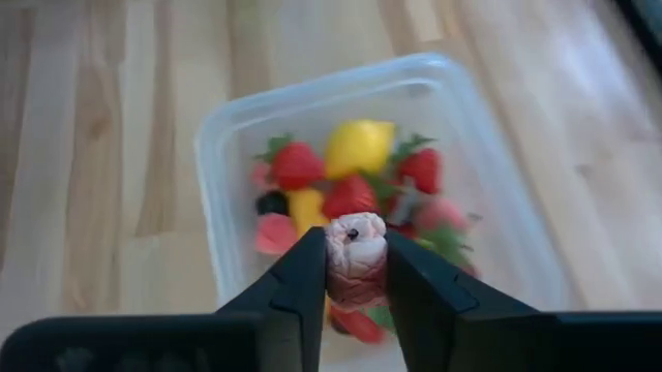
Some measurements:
Operator: If a loop walks image rows from top to bottom, which of the tupperware or the small pink fruit seen at column 356, row 254 does it hit first?
Robot: The tupperware
Operator: If a robot mixed up left and right and fetched what it thought was the left one of the tupperware and the small pink fruit seen at column 356, row 254 in this image, which would it bring, the small pink fruit seen at column 356, row 254 or the tupperware?
Robot: The small pink fruit
Operator: If the tupperware were pushed a little toward the right edge of the frame, would it get farther from the centre?
Robot: No
Operator: Working up from the photo's lower edge, would the small pink fruit seen at column 356, row 254 be met sooner than the tupperware?
Robot: Yes
Operator: If the camera may only move in a straight line, which of the small pink fruit seen at column 356, row 254 or the tupperware is the shorter trip to bump?
Robot: The small pink fruit
